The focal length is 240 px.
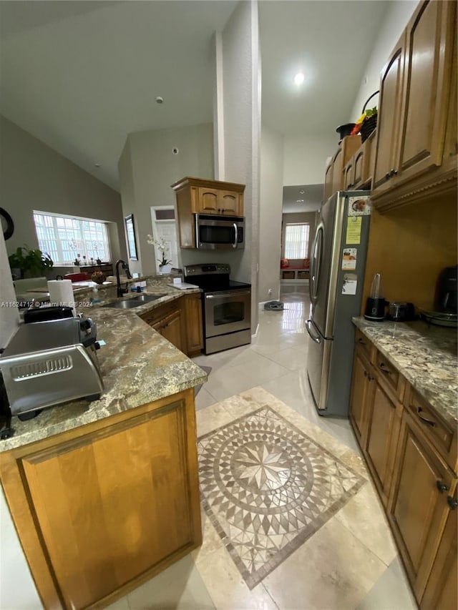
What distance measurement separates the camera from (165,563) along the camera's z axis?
3.51 feet

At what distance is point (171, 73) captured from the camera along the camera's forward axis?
3.63 m

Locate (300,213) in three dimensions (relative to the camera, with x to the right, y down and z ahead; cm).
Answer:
(276, -351, 929)

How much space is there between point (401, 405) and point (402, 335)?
437 mm

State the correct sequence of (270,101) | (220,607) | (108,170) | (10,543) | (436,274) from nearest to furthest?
(10,543), (220,607), (436,274), (270,101), (108,170)

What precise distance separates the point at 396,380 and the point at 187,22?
4376mm

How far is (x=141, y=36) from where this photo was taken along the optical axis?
3037 millimetres

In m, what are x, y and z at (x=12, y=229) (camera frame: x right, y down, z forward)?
(-4.46, -1.55, 4.99)

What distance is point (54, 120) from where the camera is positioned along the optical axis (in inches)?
196

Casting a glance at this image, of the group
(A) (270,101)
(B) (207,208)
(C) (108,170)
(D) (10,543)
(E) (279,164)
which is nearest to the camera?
(D) (10,543)

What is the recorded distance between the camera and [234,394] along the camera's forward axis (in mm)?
2367

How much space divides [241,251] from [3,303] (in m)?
2.76

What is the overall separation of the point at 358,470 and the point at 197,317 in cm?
214

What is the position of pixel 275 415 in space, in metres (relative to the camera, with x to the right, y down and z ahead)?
(0.39, 0.94, 2.07)

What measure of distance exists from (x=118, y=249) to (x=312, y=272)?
8214mm

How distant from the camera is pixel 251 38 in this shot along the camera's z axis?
9.02 feet

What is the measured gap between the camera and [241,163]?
3215 millimetres

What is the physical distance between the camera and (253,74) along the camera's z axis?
2830 millimetres

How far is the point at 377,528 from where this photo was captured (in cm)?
124

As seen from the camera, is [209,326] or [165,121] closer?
[209,326]

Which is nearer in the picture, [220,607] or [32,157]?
[220,607]

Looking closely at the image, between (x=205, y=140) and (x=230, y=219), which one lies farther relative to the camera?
(x=205, y=140)

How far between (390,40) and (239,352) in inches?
154
